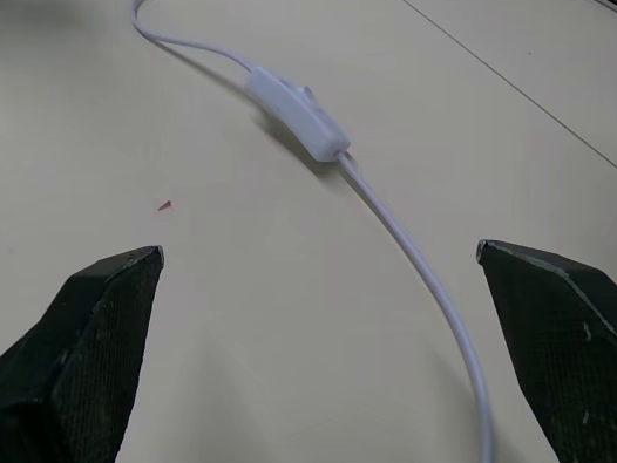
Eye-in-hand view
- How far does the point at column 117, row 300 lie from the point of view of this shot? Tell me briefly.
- The point at column 117, row 300 sits about 7.4 centimetres away.
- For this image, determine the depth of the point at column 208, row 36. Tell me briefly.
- About 28.4 centimetres from the camera.
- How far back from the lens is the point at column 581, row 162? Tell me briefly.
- That's 26.0 centimetres.
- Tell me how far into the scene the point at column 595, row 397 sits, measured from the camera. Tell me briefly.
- The depth is 6.9 centimetres.
